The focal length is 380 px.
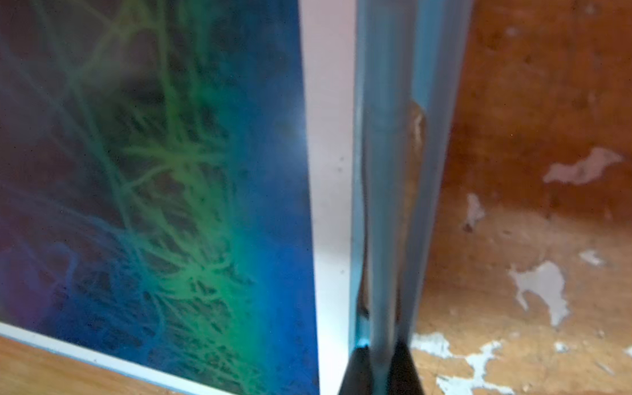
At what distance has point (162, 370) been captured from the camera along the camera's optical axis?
15.9cm

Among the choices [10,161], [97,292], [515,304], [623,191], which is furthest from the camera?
[97,292]

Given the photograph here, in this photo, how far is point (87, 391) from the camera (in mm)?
219

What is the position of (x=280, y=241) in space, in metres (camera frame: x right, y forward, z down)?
(-0.007, 0.093, 0.009)

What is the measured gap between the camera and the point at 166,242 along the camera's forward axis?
107 millimetres

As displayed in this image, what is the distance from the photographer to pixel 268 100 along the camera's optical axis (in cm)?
7.0

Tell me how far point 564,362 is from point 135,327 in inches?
5.09

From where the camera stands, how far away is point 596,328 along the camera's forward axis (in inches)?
3.08

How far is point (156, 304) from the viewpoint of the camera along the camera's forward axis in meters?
0.13

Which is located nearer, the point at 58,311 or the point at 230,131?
the point at 230,131

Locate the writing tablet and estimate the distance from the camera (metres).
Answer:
(325,52), 0.061 metres

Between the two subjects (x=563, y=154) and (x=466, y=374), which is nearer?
(x=563, y=154)

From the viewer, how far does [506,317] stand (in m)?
0.09

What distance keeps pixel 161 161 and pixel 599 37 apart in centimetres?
8.4

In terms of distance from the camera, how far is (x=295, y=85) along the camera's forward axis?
66 millimetres

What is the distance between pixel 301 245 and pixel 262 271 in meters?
0.02

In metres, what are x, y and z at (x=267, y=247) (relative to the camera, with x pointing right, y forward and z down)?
(-0.010, 0.096, 0.010)

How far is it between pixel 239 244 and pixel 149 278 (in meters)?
0.04
